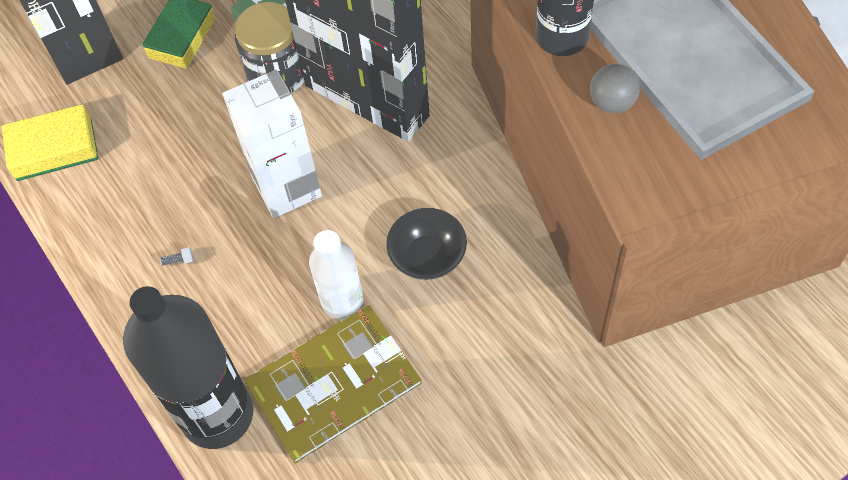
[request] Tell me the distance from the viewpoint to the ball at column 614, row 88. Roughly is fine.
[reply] approx. 4 feet
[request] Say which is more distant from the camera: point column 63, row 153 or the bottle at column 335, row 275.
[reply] point column 63, row 153
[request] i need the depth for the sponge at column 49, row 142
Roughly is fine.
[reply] approx. 5 feet
